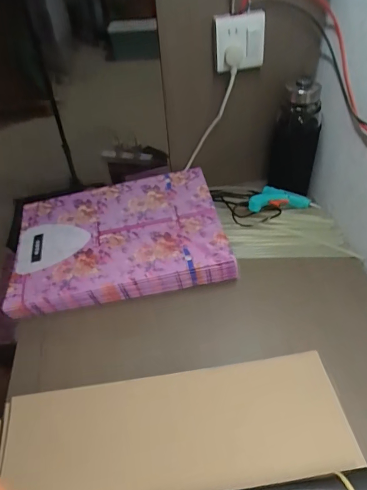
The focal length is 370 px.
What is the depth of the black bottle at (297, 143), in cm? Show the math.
Edges: (307, 76), (283, 190)
Physical size ≈ 23.7 cm
Apparent size = √((307 − 283)² + (190 − 76)²) = 116 px
Depth = focal length × physical size / apparent size = 370 × 23.7 / 116 = 75.6 cm
